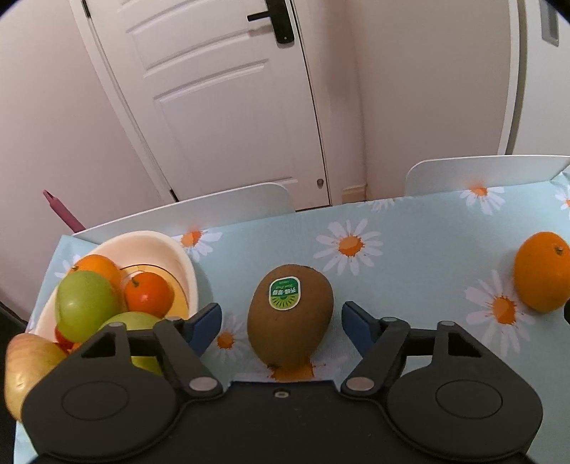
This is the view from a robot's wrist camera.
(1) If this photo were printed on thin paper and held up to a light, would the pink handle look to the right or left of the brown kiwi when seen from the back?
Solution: Right.
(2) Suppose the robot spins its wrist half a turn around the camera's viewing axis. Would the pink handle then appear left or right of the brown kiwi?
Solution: Right.
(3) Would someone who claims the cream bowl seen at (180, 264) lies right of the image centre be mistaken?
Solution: Yes.
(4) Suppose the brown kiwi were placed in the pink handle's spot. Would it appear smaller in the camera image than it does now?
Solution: Yes.
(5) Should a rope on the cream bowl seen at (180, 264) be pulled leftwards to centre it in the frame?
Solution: No.
